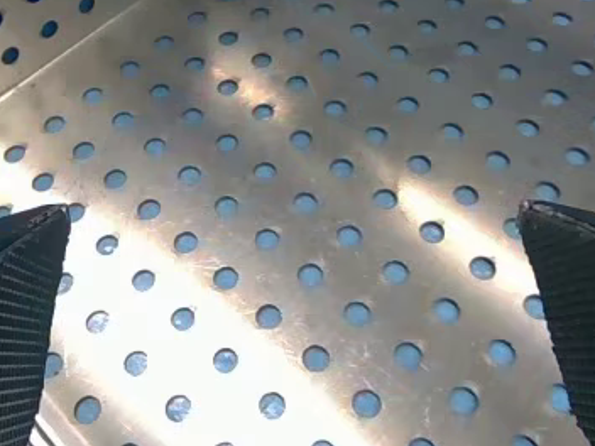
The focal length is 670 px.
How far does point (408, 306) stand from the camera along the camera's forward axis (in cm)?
18.3

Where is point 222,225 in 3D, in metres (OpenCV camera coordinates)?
(-0.022, 0.000, 0.192)

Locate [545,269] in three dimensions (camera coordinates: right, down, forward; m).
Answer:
(0.036, 0.006, 0.103)

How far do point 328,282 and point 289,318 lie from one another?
0.048 ft

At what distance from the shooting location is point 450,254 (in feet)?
0.63

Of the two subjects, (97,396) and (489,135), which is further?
(489,135)

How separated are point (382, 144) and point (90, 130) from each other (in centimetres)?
9.2

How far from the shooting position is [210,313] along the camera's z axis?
179 millimetres

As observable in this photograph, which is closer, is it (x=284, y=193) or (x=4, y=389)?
(x=4, y=389)

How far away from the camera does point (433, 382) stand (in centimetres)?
17.3

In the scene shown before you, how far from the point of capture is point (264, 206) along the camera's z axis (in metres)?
0.20

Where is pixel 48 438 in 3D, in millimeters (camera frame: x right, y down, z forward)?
(-60, 52, 161)

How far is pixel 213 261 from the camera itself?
187 mm

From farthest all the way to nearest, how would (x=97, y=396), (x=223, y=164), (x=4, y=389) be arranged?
(x=223, y=164)
(x=97, y=396)
(x=4, y=389)

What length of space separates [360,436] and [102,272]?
0.08 meters

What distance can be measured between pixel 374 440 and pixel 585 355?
8.3 cm

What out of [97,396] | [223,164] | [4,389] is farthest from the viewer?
[223,164]

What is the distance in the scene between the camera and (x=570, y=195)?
20.3cm

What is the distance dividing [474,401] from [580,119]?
0.10 metres

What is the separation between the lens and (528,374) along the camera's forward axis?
17.5 centimetres

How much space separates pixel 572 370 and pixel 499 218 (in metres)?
0.11

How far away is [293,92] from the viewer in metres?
0.22
